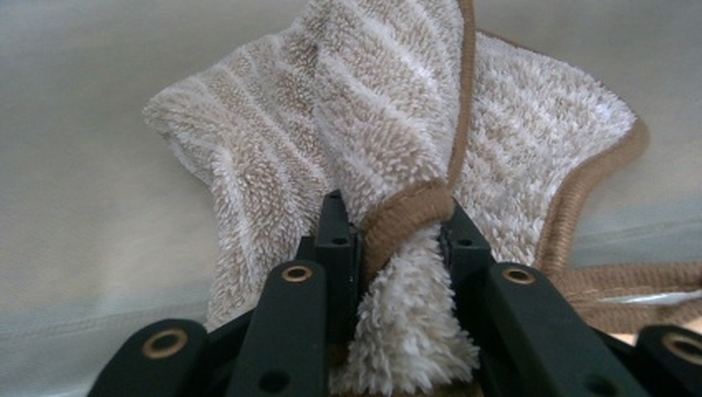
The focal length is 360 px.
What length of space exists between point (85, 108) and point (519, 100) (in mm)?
188

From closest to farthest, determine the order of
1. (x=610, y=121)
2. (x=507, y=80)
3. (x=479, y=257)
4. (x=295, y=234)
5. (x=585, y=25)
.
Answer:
(x=479, y=257) → (x=295, y=234) → (x=610, y=121) → (x=507, y=80) → (x=585, y=25)

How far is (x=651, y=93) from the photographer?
14.9cm

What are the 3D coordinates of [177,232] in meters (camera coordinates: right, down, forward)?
(-0.062, 0.012, 0.127)

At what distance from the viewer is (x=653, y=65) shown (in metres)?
0.159

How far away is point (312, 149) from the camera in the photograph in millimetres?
110

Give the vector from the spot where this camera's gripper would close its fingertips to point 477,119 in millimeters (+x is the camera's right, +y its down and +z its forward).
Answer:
(35, -36, 14)

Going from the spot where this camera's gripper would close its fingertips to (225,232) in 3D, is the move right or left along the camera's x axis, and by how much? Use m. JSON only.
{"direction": "left", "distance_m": 0.044}

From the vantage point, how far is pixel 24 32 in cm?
20.3

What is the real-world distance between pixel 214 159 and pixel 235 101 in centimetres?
3.4

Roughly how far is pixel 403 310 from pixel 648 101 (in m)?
0.149

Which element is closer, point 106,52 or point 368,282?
point 368,282

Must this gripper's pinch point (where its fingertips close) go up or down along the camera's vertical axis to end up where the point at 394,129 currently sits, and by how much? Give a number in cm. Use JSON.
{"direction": "up", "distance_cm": 2.5}

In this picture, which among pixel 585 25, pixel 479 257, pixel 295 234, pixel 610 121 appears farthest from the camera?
pixel 585 25

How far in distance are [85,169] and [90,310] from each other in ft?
0.204

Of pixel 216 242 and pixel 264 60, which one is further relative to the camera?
pixel 264 60

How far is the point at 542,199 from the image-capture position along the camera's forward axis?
0.333 feet

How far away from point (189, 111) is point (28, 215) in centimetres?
7.3

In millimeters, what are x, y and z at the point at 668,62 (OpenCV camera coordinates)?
(140, -61, 159)

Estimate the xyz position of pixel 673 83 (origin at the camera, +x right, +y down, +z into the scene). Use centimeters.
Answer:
(13.6, -4.9, 15.2)

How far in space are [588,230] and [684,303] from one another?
0.084ft

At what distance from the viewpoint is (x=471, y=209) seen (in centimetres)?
10.2

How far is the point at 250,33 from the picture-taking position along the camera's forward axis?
0.189 meters

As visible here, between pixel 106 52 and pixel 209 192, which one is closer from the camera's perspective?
pixel 209 192

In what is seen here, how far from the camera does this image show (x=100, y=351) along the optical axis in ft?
0.352

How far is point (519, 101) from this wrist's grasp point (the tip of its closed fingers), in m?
0.069

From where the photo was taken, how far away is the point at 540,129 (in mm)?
120
